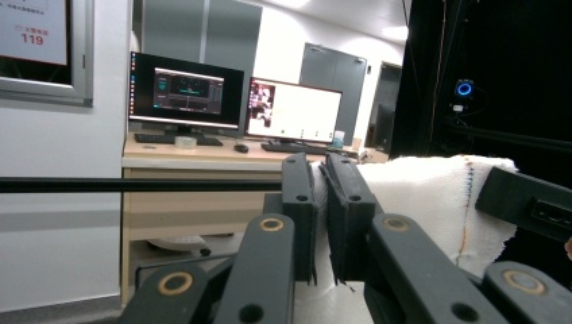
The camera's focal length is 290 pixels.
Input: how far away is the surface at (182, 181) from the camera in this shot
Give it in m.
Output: The depth is 1.02 m.
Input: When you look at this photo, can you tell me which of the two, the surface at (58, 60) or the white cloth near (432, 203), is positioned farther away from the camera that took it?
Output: I think the surface at (58, 60).
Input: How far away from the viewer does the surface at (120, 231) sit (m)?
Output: Looks like 1.27 m.
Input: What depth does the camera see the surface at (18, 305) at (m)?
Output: I'd say 1.15 m.
